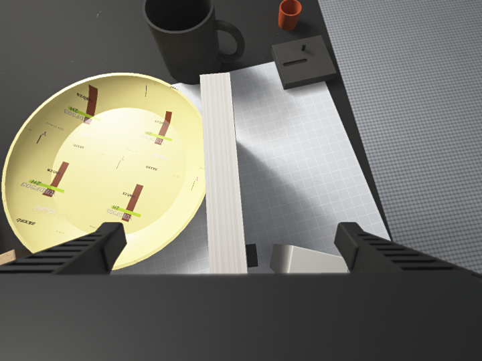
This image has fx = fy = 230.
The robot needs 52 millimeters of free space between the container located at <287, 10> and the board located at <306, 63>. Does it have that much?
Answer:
no
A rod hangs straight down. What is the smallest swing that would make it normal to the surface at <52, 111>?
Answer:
42 degrees
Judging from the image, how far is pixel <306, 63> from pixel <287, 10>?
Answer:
100 millimeters
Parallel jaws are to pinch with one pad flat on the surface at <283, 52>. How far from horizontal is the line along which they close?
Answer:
90 degrees
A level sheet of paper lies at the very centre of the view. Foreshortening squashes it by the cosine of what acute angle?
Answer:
15 degrees
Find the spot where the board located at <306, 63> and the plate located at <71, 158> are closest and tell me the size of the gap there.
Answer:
120 millimeters
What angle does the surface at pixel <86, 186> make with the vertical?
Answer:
90 degrees
